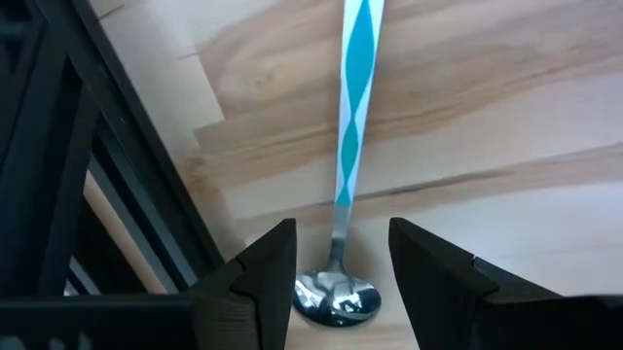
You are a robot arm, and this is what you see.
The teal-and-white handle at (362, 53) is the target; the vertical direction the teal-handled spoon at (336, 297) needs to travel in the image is up.
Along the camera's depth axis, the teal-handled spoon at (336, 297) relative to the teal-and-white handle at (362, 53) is farther.
